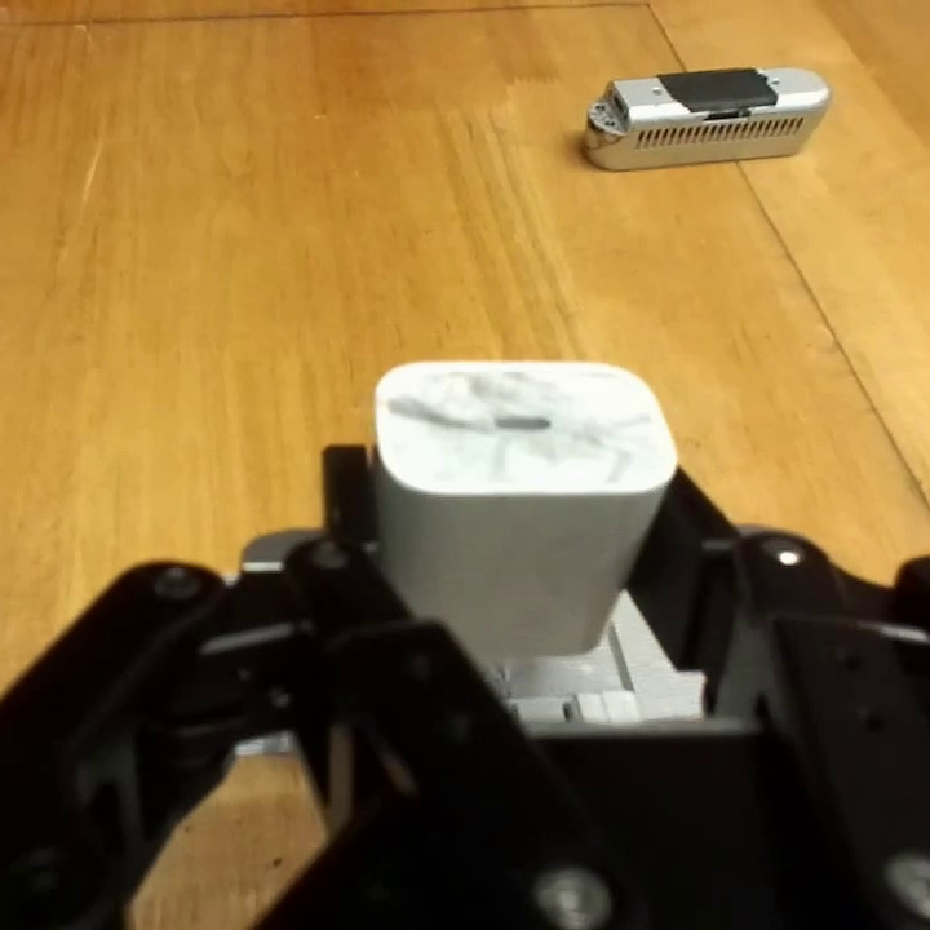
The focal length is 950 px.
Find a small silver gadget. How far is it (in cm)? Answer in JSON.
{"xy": [686, 118], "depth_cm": 33.5}
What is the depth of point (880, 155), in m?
0.362
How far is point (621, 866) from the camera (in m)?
0.072
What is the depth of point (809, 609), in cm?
12.0
